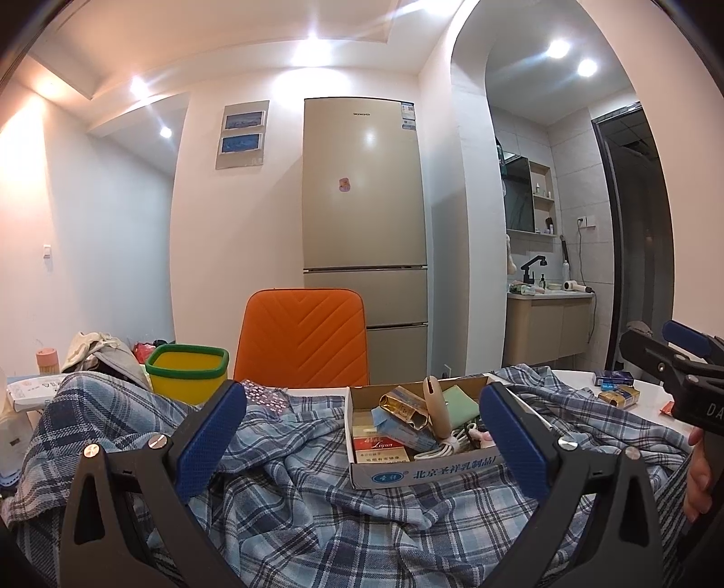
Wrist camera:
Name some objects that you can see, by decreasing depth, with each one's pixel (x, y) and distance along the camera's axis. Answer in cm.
1. beige refrigerator: [364, 229]; 110.3 cm
2. orange chair: [303, 338]; 71.4 cm
3. green paper: [462, 409]; 34.9 cm
4. yellow green plastic bin: [188, 374]; 33.5 cm
5. white cable: [459, 442]; 29.1 cm
6. gold small packet: [400, 402]; 28.9 cm
7. beige computer mouse: [437, 410]; 28.3 cm
8. cardboard box: [363, 476]; 23.4 cm

